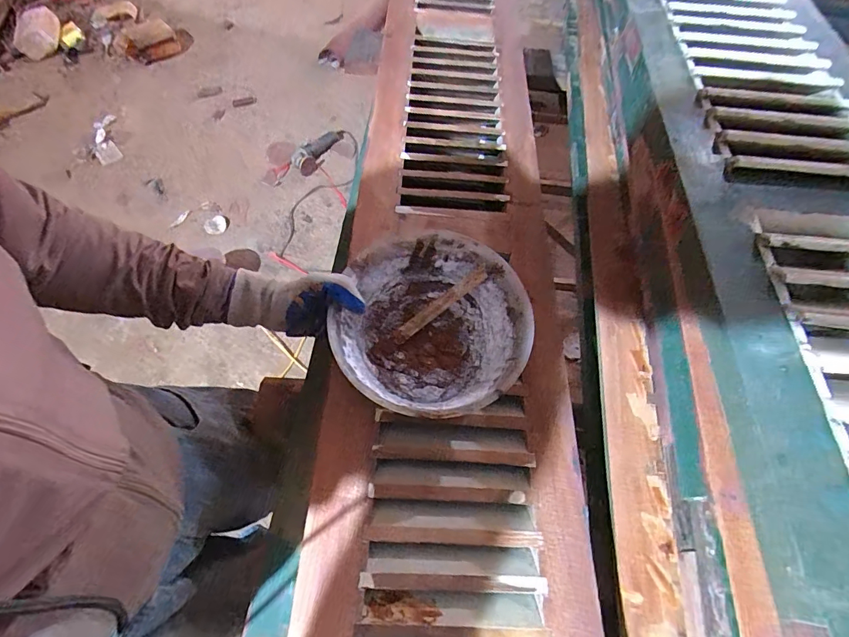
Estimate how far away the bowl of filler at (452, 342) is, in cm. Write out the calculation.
Opposite edges: (326, 325), (534, 325)
Real size: about 23.2 cm
Apparent size = 534 - 326 = 208 px
Focal length: about 430 px
Depth = focal length * real size / apparent size = 430 * 23.2 / 208 = 48.0 cm
